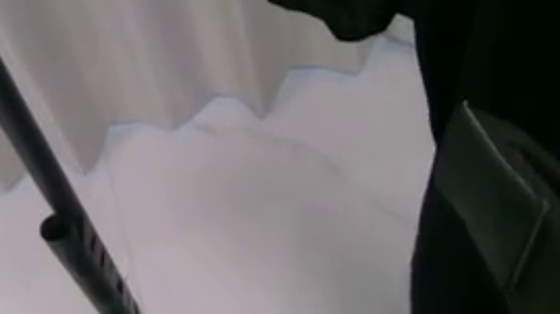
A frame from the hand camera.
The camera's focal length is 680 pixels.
1. Please compare the point at x=415, y=142 and the point at x=155, y=304 and say which is nearer to the camera. Return JSON.
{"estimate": "point at x=155, y=304"}
2. Find the depth of the point at x=105, y=28. (in m) Return JSON.
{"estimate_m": 1.24}
3. Could you estimate how far the point at x=148, y=30 is from the camera? (in m) Return JSON.
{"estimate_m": 1.25}
4. The point at x=202, y=146 is how far from the camera? (in m) Return JSON.
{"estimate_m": 1.42}
5. Is the separation between the point at x=259, y=44 and the camera under 3.2 m? Return JSON.
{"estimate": true}
